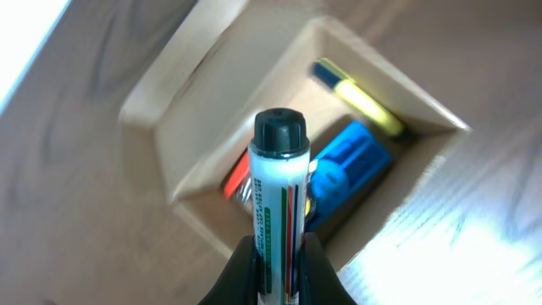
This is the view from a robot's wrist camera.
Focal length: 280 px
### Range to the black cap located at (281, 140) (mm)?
62 mm

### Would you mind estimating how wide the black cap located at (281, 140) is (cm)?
1.2 cm

